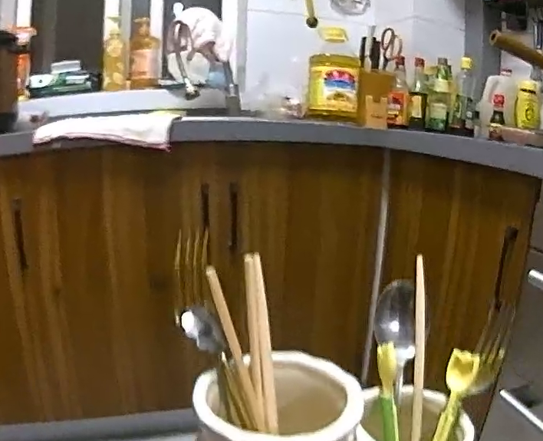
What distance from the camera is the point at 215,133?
3.185 ft

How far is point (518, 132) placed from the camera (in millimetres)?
1148

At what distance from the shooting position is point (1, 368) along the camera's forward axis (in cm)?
94.0

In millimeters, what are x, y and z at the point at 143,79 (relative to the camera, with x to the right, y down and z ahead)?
(-409, -484, 1488)

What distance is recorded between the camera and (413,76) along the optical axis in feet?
4.410

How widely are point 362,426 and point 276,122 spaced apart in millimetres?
812

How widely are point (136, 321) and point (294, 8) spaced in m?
1.161

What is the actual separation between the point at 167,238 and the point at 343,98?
758 mm

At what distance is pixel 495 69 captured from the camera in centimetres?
141.5

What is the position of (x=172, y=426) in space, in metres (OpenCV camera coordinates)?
(-0.256, 0.523, 1.116)

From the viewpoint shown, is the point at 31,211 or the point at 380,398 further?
the point at 31,211

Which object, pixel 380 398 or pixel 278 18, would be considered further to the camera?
pixel 278 18

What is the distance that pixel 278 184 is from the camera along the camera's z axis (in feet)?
3.487

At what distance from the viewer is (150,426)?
1.096m

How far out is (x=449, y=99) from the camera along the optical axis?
4.510 feet

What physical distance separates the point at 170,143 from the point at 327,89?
65.7cm

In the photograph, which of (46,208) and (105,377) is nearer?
(46,208)
